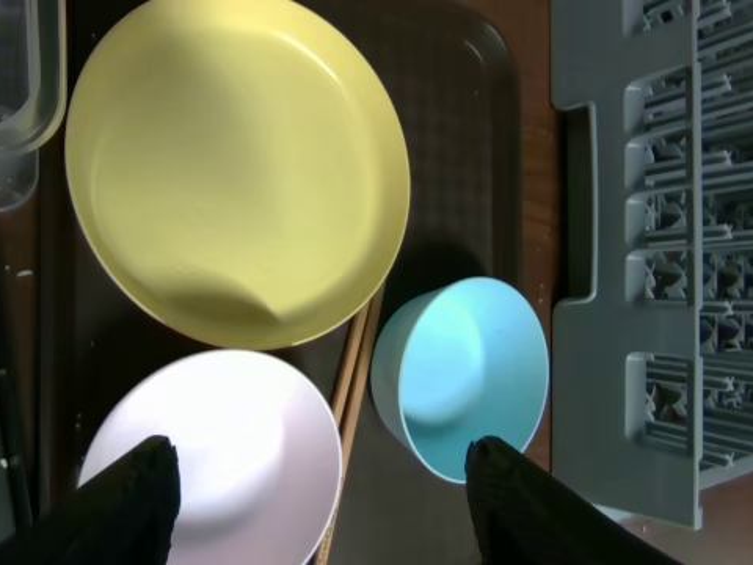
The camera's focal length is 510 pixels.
Question: Looking at this photo, what's the depth of the light blue bowl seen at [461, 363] (centimetres)? A rough figure will do.
Answer: 35

Question: Where does the yellow plate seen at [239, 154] sit laterally compared with the fingertips (centimetres)? A rough figure will do. Count right as positive.
Answer: -4

Question: My fingers vs the light blue bowl: how far apart, left to right (centimetres)? A rough figure will do. Positive means right.
Answer: 10

Question: How far is the yellow plate in front of your fingers, counting only the gripper's forward direction (centimetres)? A rough figure will do.
Answer: 21

